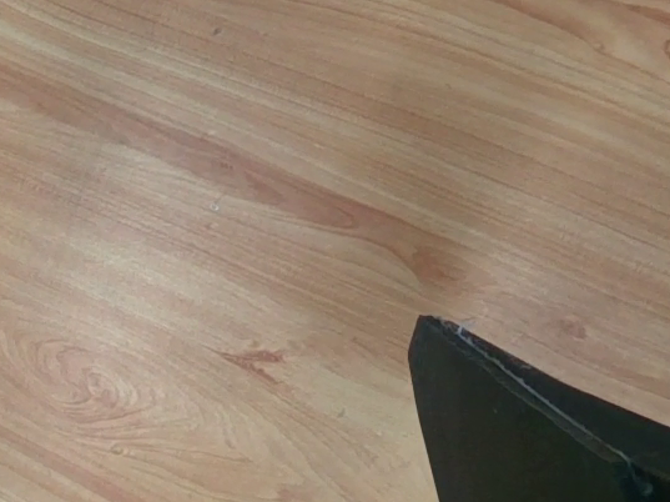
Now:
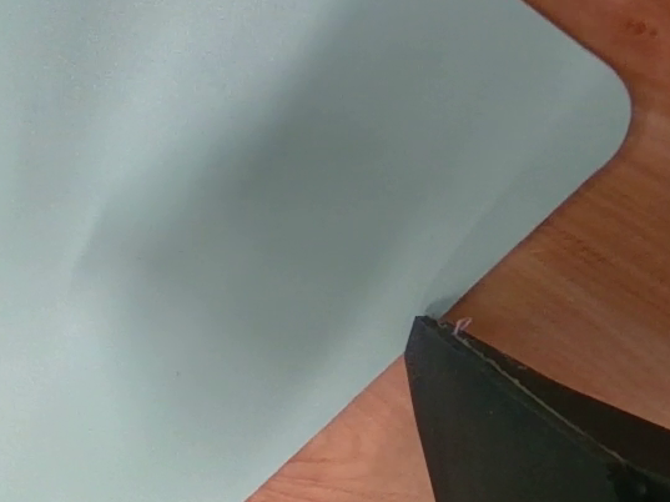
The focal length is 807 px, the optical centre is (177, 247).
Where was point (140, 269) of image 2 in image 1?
[31, 322]
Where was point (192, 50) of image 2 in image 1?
[47, 204]
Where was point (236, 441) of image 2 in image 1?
[93, 412]
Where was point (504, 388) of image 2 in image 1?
on the gripper
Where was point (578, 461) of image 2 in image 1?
on the gripper
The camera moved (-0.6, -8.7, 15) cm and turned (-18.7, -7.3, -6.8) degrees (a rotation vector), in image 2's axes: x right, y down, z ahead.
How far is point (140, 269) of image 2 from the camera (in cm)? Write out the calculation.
In image 1: (31, 322)
Lens distortion: small
Without the rotation = (31, 322) rotated by (18.7, 7.3, 6.8) degrees = (142, 44)
Parallax in y = 44 - 269 = -225 px
Pixels from centre = 44 - 247 = -203 px
Depth = (focal length * move down - pixels from centre * move ahead) / parallax = (807 * (-8.7) - (-203) * 15) / (-225) = (-7020.9 - (-3045)) / (-225) = -3975.9 / (-225) = 17.7 cm
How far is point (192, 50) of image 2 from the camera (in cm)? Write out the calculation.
In image 1: (47, 204)
Lens distortion: small
Without the rotation = (47, 204) rotated by (18.7, 7.3, 6.8) degrees = (168, -83)
Parallax in y = -83 - 50 = -133 px
Pixels from centre = -83 - 247 = -330 px
Depth = (focal length * move down - pixels from centre * move ahead) / parallax = (807 * (-8.7) - (-330) * 15) / (-133) = (-7020.9 - (-4950)) / (-133) = -2070.9 / (-133) = 15.6 cm
